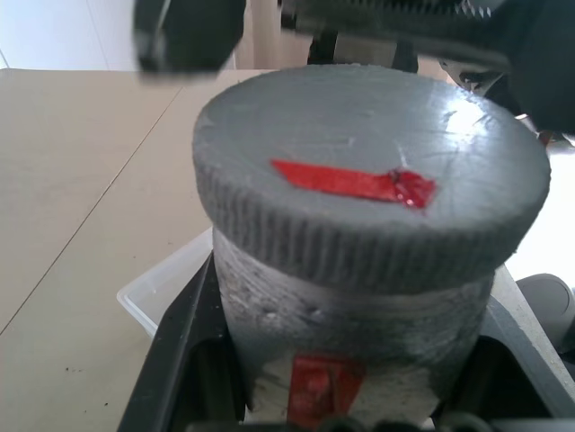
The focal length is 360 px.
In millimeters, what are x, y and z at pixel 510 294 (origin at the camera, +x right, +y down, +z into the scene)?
(170, 59, 266)

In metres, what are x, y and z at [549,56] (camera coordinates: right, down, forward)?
(0.049, -0.030, 0.065)

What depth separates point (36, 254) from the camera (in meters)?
0.318

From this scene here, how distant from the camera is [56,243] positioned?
329 mm

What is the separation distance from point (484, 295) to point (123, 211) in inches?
14.41

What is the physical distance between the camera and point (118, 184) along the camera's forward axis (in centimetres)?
39.9

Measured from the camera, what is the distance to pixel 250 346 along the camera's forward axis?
6.0 centimetres

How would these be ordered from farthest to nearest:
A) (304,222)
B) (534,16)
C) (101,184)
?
1. (101,184)
2. (534,16)
3. (304,222)

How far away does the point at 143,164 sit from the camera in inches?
17.01

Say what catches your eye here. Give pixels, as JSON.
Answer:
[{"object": "jar", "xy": [354, 332]}]

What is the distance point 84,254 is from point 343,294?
0.326 m

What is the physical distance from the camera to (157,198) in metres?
0.379

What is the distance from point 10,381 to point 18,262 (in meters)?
0.121

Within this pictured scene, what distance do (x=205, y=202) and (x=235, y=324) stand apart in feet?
0.070

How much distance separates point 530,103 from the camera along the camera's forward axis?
0.068 m

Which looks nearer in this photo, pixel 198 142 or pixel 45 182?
pixel 198 142

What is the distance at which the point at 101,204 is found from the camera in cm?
37.2

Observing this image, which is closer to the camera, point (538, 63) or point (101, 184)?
point (538, 63)
